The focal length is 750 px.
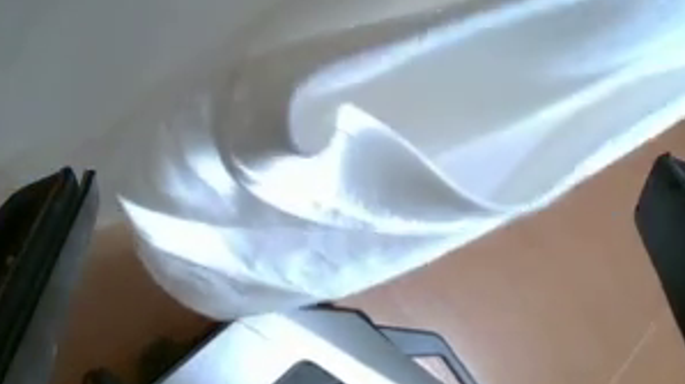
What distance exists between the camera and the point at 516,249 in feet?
4.467

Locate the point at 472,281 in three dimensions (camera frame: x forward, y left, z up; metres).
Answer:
(1.320, -0.222, -0.157)

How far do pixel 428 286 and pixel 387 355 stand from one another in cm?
32.6

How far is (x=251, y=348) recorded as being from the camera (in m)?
0.919

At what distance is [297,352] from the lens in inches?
37.03

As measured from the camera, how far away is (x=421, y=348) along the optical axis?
102.1cm

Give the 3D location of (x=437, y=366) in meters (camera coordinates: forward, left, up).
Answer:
(1.044, -0.129, -0.243)

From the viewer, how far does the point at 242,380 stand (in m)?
0.909

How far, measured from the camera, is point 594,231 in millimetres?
1434

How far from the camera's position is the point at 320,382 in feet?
3.147

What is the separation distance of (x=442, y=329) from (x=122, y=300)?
53.5 cm

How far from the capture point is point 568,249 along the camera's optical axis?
1.406 metres

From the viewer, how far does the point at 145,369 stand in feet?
3.510

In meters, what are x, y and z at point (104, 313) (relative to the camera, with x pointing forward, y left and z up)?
(1.077, 0.348, -0.177)
